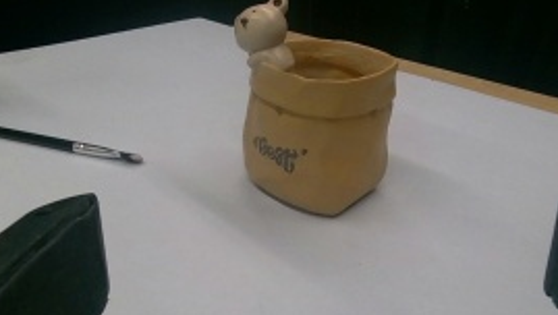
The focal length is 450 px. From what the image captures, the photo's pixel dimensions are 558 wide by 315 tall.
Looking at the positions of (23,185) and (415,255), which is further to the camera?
(23,185)

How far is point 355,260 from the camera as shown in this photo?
0.215m

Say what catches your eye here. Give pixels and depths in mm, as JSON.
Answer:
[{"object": "pot", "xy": [320, 125], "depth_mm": 219}]

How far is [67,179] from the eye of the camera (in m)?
0.281

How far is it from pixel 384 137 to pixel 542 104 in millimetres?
270

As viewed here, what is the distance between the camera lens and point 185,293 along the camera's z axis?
196mm

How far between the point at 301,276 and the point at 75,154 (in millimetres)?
194

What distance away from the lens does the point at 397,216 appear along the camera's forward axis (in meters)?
0.245

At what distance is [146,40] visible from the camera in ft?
1.904

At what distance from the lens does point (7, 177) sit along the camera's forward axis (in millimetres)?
283

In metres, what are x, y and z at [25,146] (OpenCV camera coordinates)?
(-0.180, -0.008, 0.322)

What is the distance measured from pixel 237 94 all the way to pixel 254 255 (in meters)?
0.221

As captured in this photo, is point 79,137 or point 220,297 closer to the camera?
point 220,297

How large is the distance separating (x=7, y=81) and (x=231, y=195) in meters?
0.311

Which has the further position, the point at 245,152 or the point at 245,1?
the point at 245,1

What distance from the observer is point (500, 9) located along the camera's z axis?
1450mm

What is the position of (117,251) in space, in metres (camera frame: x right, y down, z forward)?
(-0.080, 0.047, 0.220)

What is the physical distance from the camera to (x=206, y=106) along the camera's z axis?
387mm
